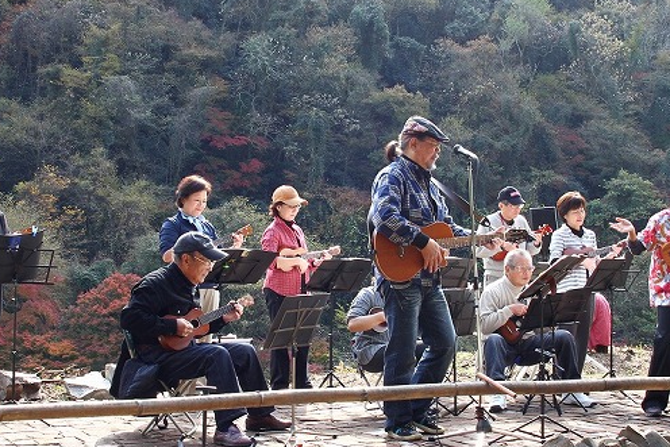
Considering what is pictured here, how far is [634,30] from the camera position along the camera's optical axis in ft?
102

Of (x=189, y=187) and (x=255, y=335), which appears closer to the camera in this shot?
(x=189, y=187)

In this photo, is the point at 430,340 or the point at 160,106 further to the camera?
the point at 160,106

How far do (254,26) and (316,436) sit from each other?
23143 millimetres

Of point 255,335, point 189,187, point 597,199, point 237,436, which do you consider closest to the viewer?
point 237,436

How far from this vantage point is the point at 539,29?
30.5m

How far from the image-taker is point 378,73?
29.0 meters

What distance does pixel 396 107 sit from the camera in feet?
86.9

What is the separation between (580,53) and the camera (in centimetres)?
3016

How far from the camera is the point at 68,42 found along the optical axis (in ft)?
85.1

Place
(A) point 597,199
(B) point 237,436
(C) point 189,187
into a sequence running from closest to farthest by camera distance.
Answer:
(B) point 237,436 → (C) point 189,187 → (A) point 597,199

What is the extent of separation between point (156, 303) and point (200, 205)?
3.68 feet

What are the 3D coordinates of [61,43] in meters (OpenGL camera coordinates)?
(-7.22, 4.74, -25.78)

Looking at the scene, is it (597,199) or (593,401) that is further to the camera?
(597,199)

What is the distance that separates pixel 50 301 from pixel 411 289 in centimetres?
1143

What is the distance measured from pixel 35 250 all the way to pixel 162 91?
19638mm

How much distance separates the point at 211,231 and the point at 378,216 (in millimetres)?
2048

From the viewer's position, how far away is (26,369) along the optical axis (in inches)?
565

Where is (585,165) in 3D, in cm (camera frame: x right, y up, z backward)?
(697, 162, -2699)

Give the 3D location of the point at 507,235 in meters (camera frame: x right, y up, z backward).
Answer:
(1.10, -0.08, -6.17)

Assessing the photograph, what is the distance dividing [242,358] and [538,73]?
84.0 ft

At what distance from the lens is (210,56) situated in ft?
86.9

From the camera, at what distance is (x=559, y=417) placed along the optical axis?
6.94 metres
